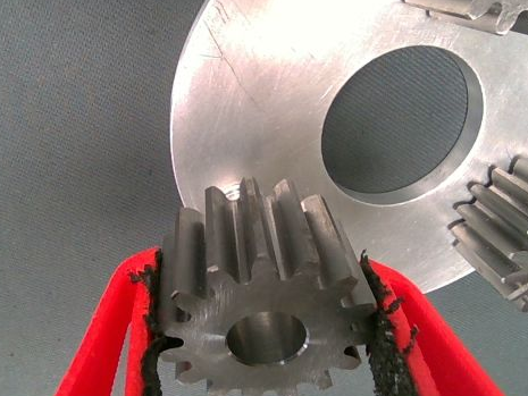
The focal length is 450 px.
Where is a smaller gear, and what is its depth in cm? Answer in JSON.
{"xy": [512, 234], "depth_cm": 13.2}
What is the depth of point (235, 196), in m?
0.137
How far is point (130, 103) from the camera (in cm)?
12.7
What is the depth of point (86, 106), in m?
0.126
